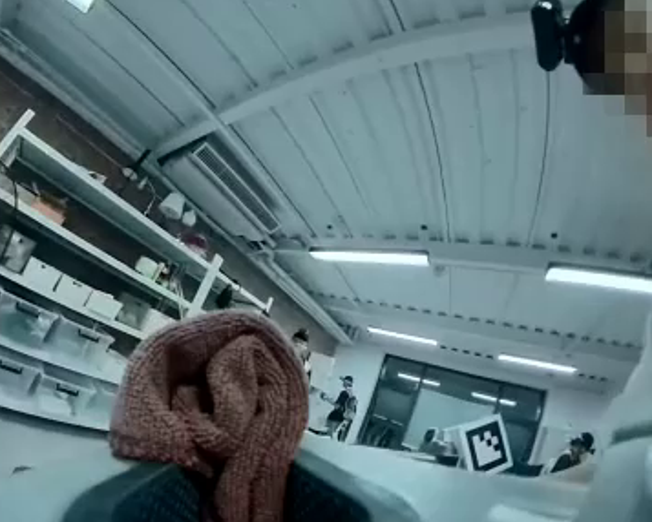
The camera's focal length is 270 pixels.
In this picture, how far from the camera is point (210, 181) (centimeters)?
About 248.0 centimeters.
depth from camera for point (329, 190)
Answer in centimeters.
About 272.7 centimeters.
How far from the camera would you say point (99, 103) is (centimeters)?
About 202.8 centimeters.
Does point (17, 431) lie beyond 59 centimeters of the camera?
Yep.
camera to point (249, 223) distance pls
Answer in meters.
About 3.018 meters.
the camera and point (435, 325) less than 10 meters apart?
Yep.
